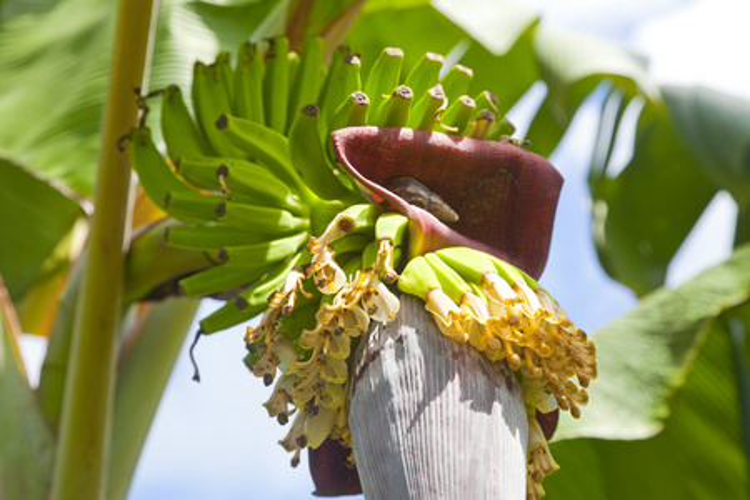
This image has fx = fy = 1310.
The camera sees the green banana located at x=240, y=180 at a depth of 90.5 centimeters.
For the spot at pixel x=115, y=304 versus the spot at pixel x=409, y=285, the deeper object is the spot at pixel x=115, y=304.
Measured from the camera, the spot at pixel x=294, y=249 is 90.4 centimeters away.
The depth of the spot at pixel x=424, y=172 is 86.9 centimeters.
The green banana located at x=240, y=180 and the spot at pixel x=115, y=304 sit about 22.6 centimeters from each other.
